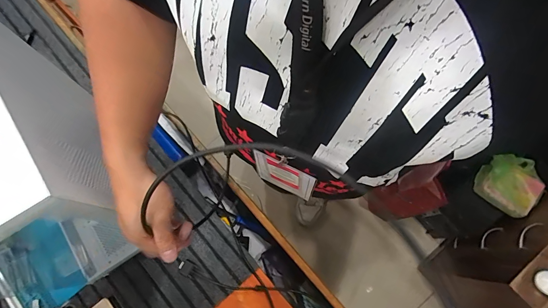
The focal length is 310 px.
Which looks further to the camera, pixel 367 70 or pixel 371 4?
pixel 367 70

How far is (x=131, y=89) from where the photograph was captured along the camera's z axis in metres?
0.379

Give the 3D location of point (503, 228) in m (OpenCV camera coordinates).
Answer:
(0.812, 0.264, 1.048)

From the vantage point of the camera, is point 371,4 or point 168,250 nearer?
point 371,4

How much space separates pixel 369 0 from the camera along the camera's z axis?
8.56 inches

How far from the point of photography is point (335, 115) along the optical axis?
290 mm

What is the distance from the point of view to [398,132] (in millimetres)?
263

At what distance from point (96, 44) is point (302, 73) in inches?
9.63

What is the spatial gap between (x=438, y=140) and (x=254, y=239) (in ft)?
2.175

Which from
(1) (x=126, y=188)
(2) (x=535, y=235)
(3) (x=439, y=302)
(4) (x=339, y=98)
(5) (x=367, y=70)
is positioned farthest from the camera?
(3) (x=439, y=302)

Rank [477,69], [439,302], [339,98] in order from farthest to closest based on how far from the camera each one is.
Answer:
[439,302] → [339,98] → [477,69]

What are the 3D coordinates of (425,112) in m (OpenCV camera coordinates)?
(0.120, -0.032, 0.241)

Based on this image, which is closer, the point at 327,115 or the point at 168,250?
the point at 327,115

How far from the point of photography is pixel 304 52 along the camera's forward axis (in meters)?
0.262

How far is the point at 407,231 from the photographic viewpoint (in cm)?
150.3

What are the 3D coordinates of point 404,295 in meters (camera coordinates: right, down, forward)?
(0.609, 0.661, 1.376)

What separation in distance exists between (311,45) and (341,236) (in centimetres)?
132.9

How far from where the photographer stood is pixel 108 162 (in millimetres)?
382

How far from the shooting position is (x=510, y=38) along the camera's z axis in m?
0.197

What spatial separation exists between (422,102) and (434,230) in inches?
46.54

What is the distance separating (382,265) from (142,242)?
4.188 ft

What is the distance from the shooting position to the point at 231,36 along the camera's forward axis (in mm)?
282

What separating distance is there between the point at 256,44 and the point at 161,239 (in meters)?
0.268
